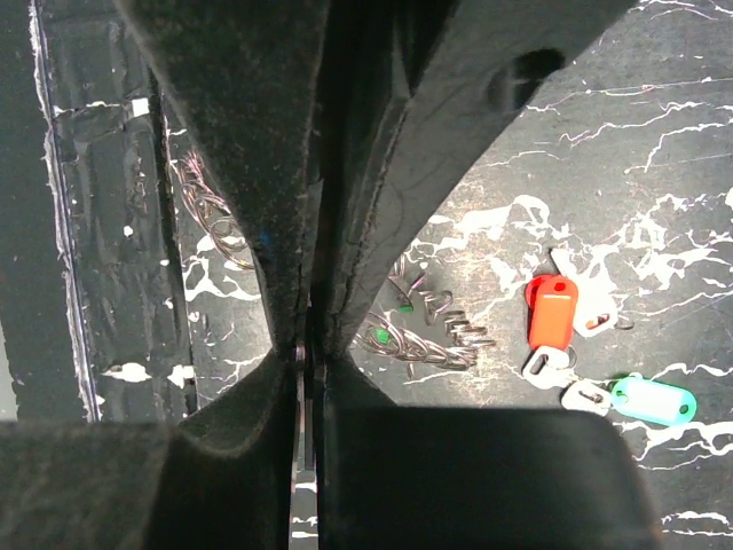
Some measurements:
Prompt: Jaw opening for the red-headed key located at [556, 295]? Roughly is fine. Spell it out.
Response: two centimetres

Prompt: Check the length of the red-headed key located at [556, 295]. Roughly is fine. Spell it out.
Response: four centimetres

